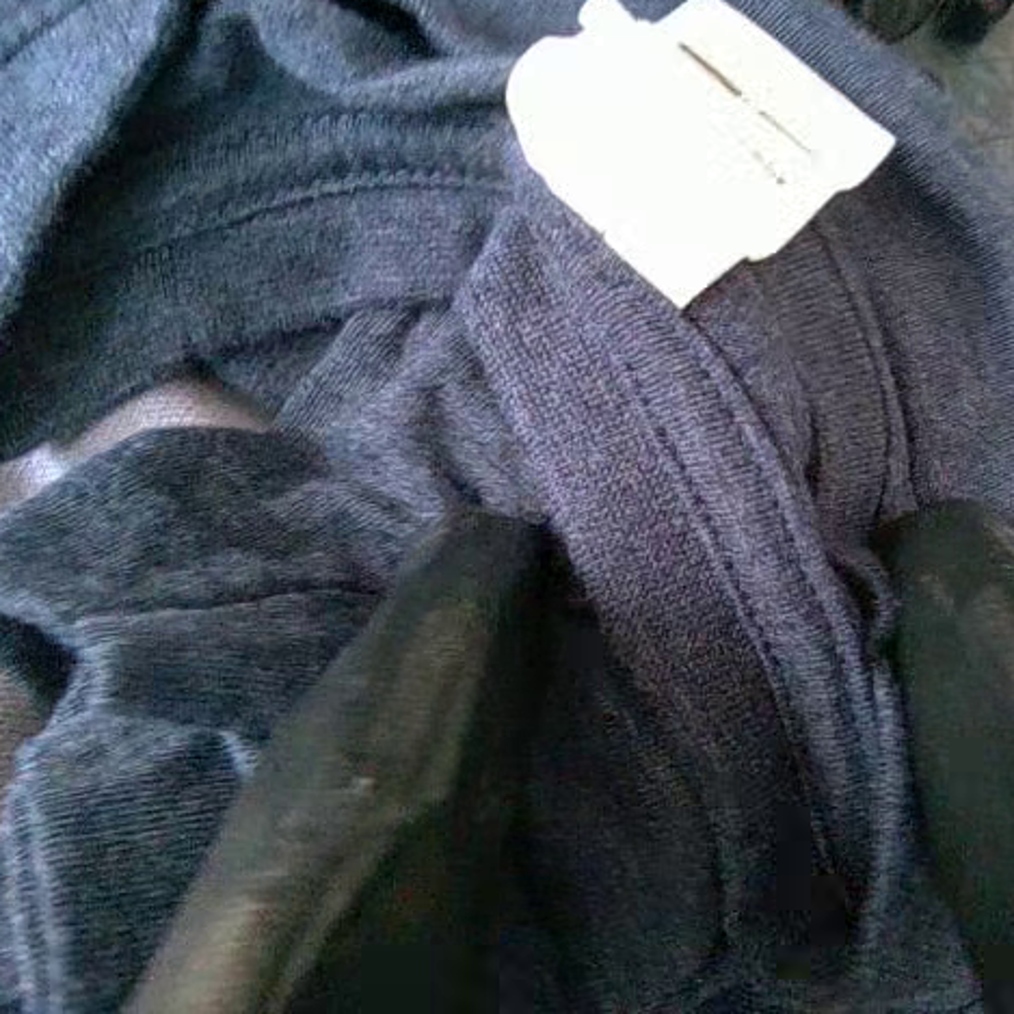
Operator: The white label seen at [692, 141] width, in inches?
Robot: 1.2 in
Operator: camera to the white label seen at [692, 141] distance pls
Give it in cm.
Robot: 9.0 cm
